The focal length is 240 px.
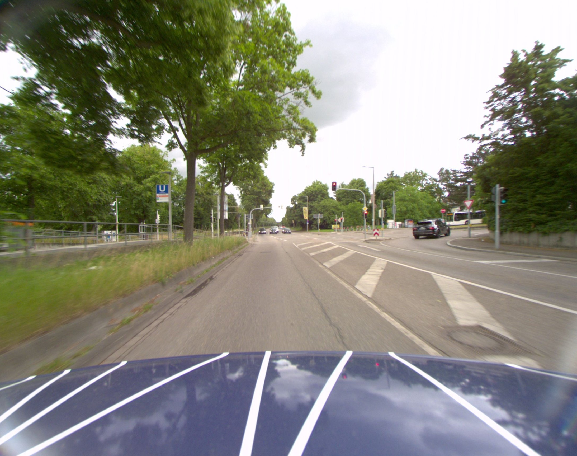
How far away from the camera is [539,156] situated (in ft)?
44.9

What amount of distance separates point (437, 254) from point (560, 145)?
22.0 feet

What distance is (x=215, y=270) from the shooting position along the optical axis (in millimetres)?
8970

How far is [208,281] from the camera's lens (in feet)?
24.9

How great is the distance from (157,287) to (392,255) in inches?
451

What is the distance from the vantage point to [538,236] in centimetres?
1342

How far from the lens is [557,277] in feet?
24.1

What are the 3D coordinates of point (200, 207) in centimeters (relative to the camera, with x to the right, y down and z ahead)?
(-1956, -448, 5137)

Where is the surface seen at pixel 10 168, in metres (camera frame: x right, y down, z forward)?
(-4.57, -0.97, 3.58)

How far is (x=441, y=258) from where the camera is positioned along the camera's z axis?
1168 centimetres

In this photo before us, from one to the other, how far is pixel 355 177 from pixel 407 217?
917 inches

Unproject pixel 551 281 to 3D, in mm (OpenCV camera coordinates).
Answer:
(6894, 1426, 6954)

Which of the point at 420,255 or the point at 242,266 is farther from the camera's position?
the point at 420,255

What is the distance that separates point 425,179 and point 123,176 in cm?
8919

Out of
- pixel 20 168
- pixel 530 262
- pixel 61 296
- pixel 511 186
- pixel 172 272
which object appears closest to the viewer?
pixel 61 296

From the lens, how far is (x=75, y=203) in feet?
79.0

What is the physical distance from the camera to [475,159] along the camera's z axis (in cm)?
6487

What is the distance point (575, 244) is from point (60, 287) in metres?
18.3

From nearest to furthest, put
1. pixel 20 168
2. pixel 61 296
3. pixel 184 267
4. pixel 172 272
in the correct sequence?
pixel 61 296, pixel 20 168, pixel 172 272, pixel 184 267

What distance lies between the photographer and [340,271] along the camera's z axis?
8537mm

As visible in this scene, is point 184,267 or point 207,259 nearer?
point 184,267

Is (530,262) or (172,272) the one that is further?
(530,262)

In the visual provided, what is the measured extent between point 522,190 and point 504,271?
8260mm
